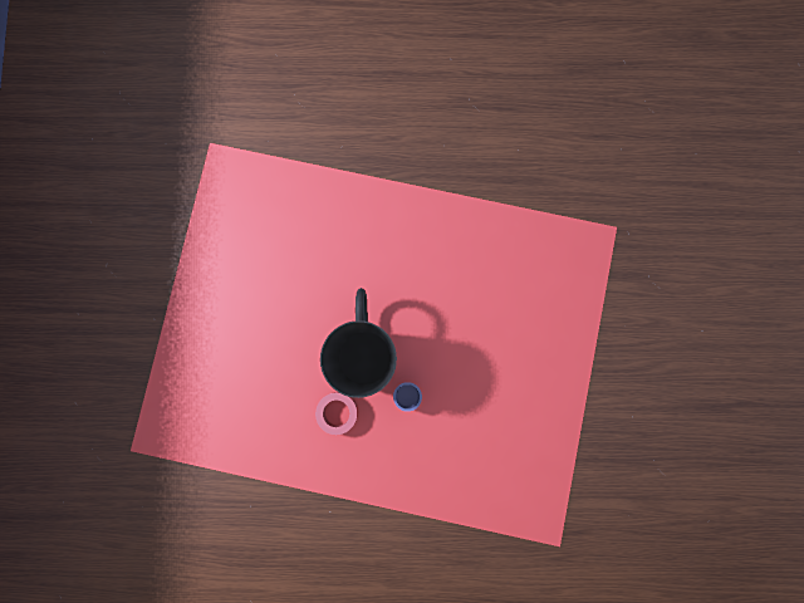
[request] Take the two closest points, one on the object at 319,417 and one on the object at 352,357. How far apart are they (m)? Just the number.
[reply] 0.014
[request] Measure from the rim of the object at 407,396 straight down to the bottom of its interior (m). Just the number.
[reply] 0.020
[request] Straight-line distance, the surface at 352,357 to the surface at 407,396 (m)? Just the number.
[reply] 0.083
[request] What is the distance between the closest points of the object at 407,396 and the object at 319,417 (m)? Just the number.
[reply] 0.046
